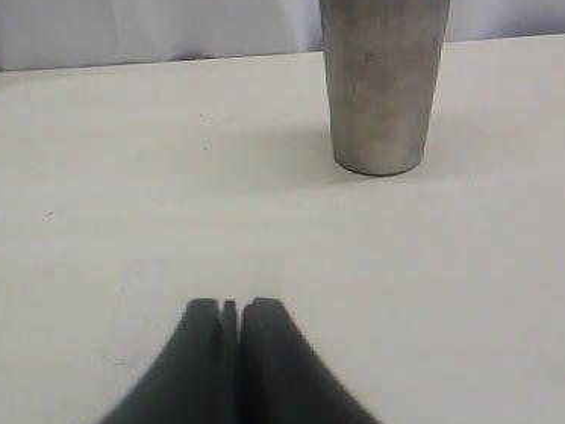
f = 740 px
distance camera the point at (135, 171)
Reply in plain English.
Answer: About 0.527m.
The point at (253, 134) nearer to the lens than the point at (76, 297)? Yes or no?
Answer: no
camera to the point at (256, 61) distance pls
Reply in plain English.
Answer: Approximately 0.676m.
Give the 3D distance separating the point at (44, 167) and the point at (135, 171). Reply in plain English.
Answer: I'd say 0.071m.
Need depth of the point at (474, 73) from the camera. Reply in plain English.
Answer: 0.628m or so.
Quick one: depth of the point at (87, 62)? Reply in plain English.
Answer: It's roughly 0.687m from the lens.
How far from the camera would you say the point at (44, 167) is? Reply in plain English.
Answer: 0.540m.
